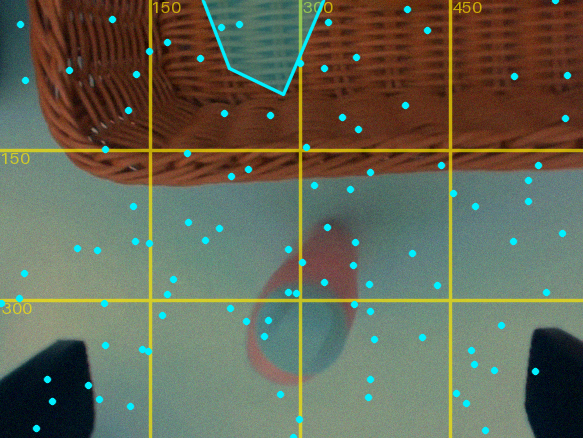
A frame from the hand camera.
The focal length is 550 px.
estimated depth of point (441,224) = 27.7 centimeters
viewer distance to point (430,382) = 28.2 centimeters
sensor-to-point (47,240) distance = 29.1 centimeters
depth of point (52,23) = 20.8 centimeters
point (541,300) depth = 27.7 centimeters
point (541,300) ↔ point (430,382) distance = 6.9 centimeters
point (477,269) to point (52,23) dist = 21.9 centimeters
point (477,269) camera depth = 27.8 centimeters
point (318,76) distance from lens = 27.0 centimeters
